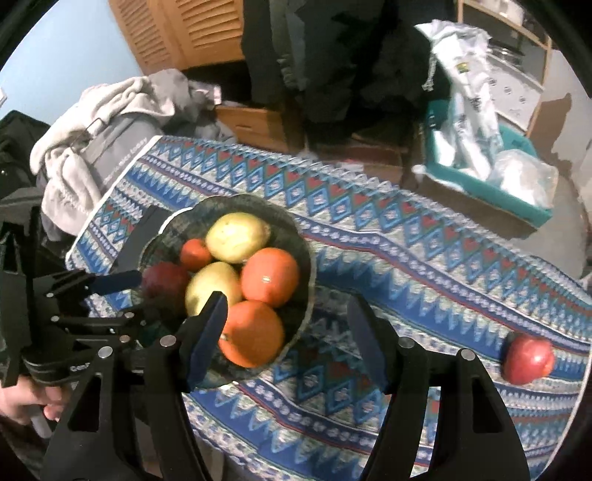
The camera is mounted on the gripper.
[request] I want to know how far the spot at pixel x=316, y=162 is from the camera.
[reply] The camera sees the spot at pixel x=316, y=162 at a depth of 13.1in.
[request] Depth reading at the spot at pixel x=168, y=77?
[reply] In camera coordinates, the spot at pixel x=168, y=77 has a depth of 22.2in.
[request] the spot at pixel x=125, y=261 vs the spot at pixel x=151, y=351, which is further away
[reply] Measured from the camera, the farther of the spot at pixel x=125, y=261 and the spot at pixel x=151, y=351 is the spot at pixel x=125, y=261.
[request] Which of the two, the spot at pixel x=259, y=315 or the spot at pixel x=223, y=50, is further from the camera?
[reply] Between the spot at pixel x=259, y=315 and the spot at pixel x=223, y=50, the more distant from the lens is the spot at pixel x=223, y=50.
